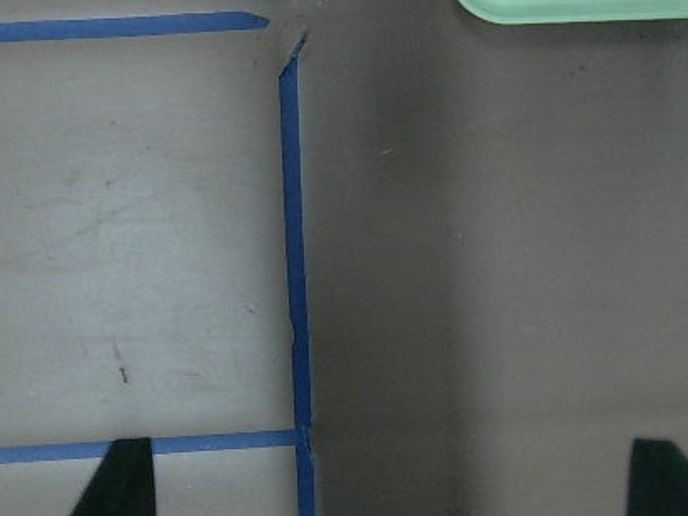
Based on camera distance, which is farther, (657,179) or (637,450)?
(657,179)

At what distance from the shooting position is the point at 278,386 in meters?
0.461

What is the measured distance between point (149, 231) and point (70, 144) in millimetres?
64

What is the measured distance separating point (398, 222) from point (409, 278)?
33 millimetres

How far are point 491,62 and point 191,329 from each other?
22.5cm

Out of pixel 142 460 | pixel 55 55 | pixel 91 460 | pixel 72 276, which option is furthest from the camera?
pixel 91 460

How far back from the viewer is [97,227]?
0.431 metres

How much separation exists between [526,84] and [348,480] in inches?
10.00

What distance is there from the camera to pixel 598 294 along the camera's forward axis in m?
0.458

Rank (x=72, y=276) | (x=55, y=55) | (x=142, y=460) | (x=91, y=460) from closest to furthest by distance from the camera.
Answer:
(x=142, y=460), (x=55, y=55), (x=72, y=276), (x=91, y=460)

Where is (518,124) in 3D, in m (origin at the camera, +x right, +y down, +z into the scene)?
(0.096, -0.074, 0.431)

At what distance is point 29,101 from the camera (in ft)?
1.349

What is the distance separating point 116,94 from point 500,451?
30.5 cm

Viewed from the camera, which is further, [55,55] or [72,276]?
[72,276]

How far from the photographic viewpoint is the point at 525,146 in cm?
43.4

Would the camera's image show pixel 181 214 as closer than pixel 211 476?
Yes

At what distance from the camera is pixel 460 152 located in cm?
43.3

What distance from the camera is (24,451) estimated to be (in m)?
0.463

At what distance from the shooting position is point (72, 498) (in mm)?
472

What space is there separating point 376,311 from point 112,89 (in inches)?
7.57

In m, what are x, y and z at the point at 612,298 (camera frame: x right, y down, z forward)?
(0.155, 0.023, 0.459)

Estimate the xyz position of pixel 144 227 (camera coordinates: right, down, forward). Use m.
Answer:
(-0.111, -0.017, 0.433)

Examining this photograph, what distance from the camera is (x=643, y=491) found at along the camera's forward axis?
13.4 cm
